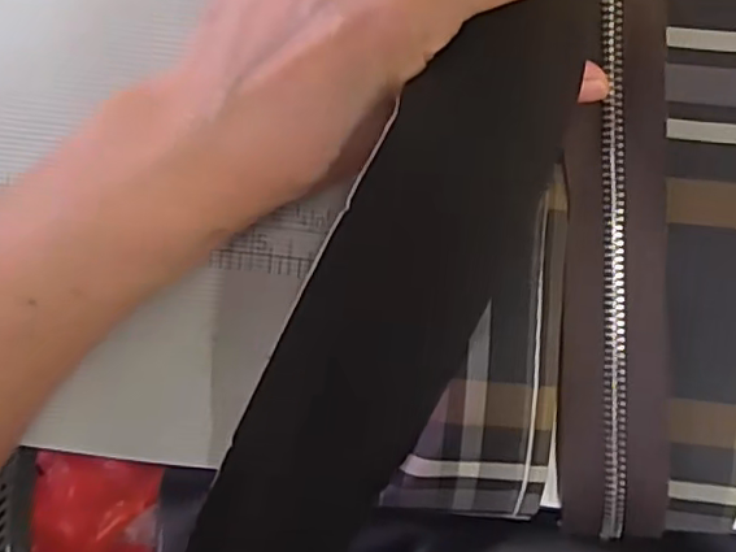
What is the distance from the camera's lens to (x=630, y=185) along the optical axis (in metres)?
0.22

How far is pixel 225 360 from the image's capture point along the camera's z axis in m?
0.25

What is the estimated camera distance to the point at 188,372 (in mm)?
250

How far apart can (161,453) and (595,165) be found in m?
0.17

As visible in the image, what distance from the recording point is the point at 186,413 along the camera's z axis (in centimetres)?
25.2

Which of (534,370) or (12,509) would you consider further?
(12,509)

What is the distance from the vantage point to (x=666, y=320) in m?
0.22

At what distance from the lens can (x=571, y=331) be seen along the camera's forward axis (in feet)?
0.74

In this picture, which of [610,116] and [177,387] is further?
[177,387]

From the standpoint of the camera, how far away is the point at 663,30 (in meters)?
0.21

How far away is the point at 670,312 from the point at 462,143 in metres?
0.08

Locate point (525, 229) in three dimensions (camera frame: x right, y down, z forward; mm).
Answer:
(48, -14, 223)

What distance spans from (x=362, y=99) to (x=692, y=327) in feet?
0.40

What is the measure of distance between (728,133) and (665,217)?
3.1 centimetres

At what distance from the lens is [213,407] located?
250 mm

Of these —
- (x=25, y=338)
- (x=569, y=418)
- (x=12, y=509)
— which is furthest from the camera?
(x=12, y=509)

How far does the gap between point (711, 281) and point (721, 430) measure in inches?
1.82

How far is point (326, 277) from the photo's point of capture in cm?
21.2

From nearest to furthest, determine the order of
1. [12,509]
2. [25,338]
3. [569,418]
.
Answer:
[25,338]
[569,418]
[12,509]

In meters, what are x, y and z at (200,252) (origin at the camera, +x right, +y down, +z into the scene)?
(-0.047, -0.007, 0.217)

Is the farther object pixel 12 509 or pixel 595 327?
pixel 12 509

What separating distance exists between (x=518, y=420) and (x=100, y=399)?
0.14m

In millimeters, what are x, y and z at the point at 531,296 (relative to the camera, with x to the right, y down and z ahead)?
(50, 6, 225)
